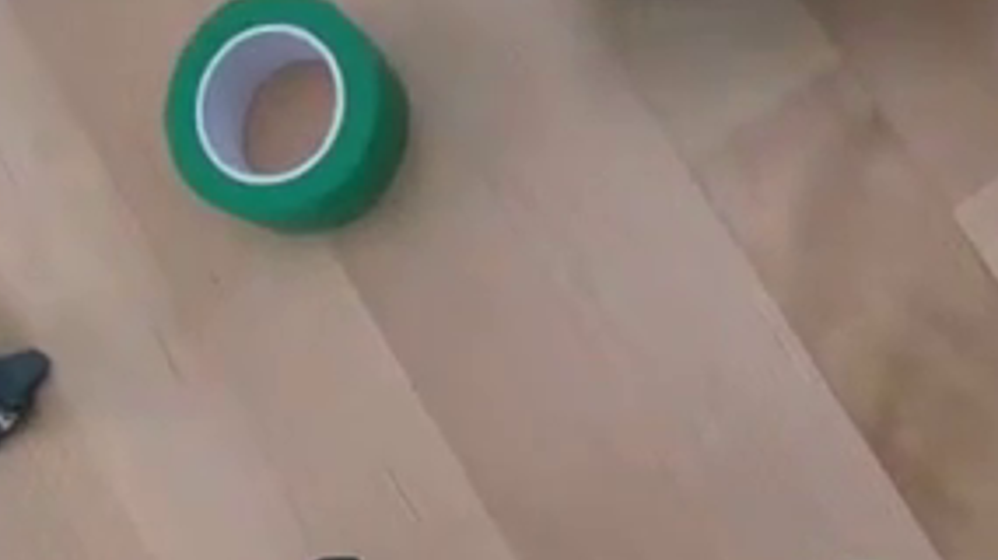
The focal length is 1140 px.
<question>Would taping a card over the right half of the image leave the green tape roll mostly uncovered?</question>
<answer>Yes</answer>
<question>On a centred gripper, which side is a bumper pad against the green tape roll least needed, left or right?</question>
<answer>Right</answer>
